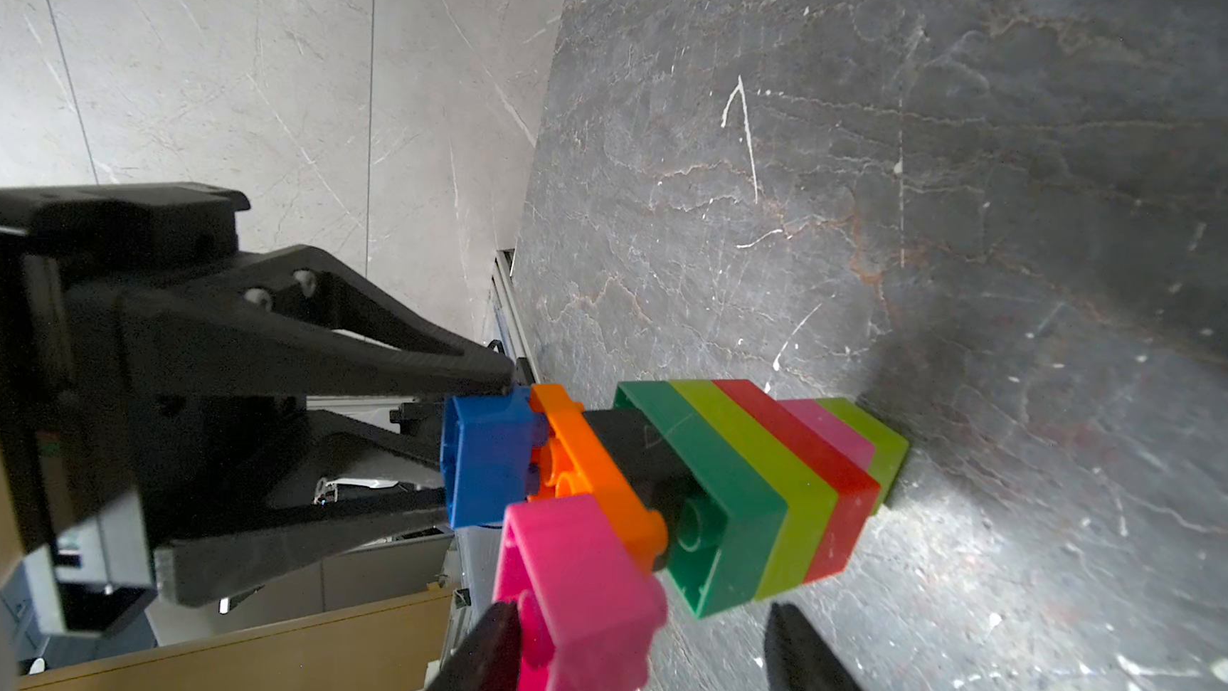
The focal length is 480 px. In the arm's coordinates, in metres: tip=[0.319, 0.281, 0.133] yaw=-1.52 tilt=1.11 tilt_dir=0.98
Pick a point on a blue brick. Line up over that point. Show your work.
Blue brick: pixel (487, 454)
Going straight down, the gripper lands at: (654, 624)
Error right in the picture ~ -0.051 m
Error up in the picture ~ 0.029 m
Picture right, in the arm's axes = (cos(yaw), sin(yaw)) = (cos(-1.52), sin(-1.52)) = (0.051, -0.999)
Picture up, in the arm's axes = (-sin(yaw), cos(yaw)) = (0.999, 0.051)
Move = error right * picture right + error up * picture up = -0.051 * (0.051, -0.999) + 0.029 * (0.999, 0.051) = (0.026, 0.052) m
Goal = tip + move = (0.319, 0.281) + (0.026, 0.052) = (0.345, 0.333) m
Distance to move = sqrt(0.026**2 + 0.052**2) = 0.058 m
Already lined up (within 0.02 m)? 0.058 >= 0.02, so no
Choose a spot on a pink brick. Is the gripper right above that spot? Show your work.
Pink brick: pixel (575, 587)
Going straight down, the gripper lands at: (654, 624)
Error right in the picture ~ 0.004 m
Error up in the picture ~ 0.011 m
Picture right, in the arm's axes = (cos(yaw), sin(yaw)) = (cos(-1.52), sin(-1.52)) = (0.051, -0.999)
Picture up, in the arm's axes = (-sin(yaw), cos(yaw)) = (0.999, 0.051)
Move = error right * picture right + error up * picture up = 0.004 * (0.051, -0.999) + 0.011 * (0.999, 0.051) = (0.011, -0.003) m
Goal = tip + move = (0.319, 0.281) + (0.011, -0.003) = (0.330, 0.278) m
Distance to move = sqrt(0.011**2 + (-0.003)**2) = 0.011 m
Lined up (within 0.02 m)? 0.011 < 0.02, so yes
